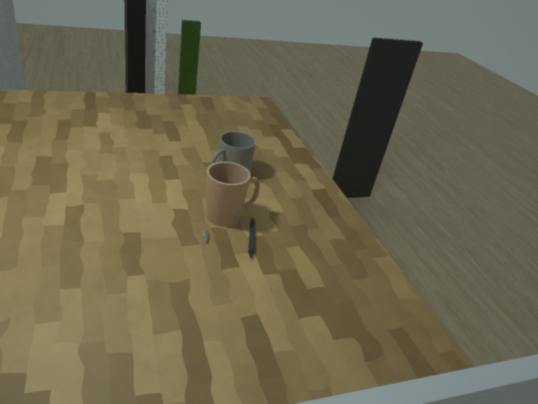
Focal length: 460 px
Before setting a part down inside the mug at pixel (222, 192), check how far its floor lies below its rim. 0.103 metres.
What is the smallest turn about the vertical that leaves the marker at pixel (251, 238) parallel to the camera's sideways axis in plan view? 90 degrees.
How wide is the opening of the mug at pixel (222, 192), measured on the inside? 0.077 metres.
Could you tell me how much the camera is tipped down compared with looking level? 34 degrees.
